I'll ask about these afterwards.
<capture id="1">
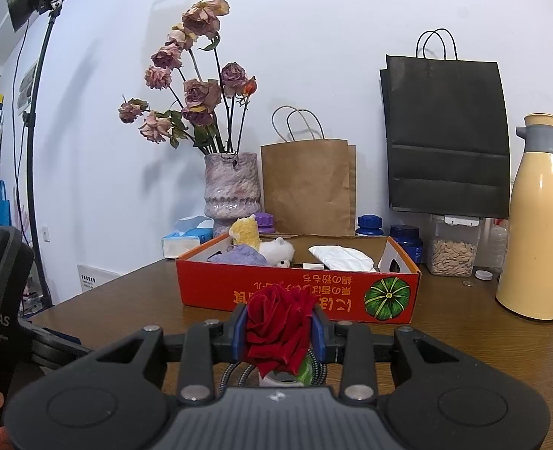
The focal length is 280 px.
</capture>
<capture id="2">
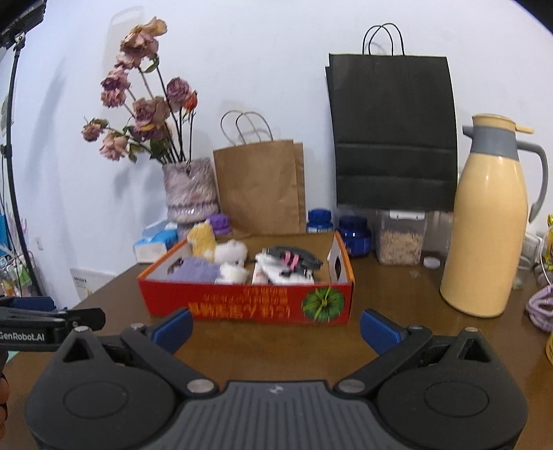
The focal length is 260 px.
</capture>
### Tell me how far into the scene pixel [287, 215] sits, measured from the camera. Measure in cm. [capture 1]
60.9 centimetres

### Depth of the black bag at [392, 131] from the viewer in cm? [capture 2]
41.4 centimetres

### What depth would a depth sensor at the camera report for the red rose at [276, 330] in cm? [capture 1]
11.9 centimetres

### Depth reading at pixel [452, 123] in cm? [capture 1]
42.7 centimetres

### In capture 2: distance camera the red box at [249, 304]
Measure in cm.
34.7 centimetres

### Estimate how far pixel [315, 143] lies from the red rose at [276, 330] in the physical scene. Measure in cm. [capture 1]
50.1 centimetres

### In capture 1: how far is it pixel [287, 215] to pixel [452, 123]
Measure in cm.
40.3 centimetres

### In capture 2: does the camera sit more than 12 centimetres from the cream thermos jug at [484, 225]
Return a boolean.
true

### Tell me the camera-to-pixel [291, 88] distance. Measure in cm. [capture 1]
62.9 centimetres

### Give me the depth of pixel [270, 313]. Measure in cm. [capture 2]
34.9 centimetres

